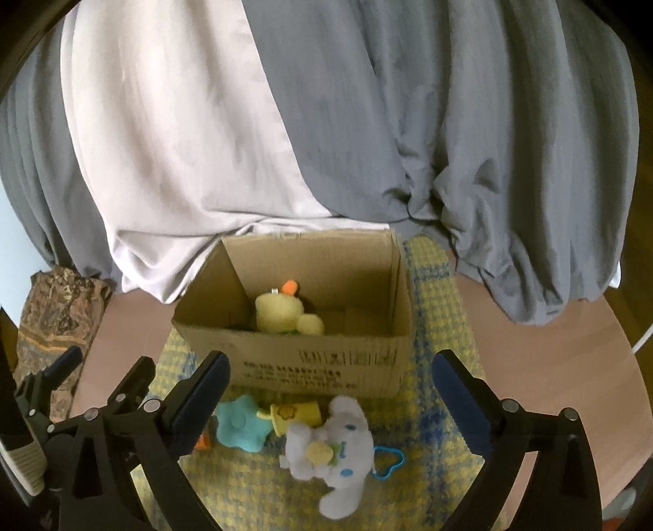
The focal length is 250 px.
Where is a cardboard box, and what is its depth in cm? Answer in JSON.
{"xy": [352, 275], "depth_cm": 33.8}
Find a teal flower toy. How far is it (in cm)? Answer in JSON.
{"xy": [241, 428], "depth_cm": 25.2}
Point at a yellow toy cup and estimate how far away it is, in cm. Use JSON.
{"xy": [284, 413], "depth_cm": 25.5}
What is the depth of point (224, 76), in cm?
28.0
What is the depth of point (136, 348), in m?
0.38
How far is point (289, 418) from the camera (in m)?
0.25
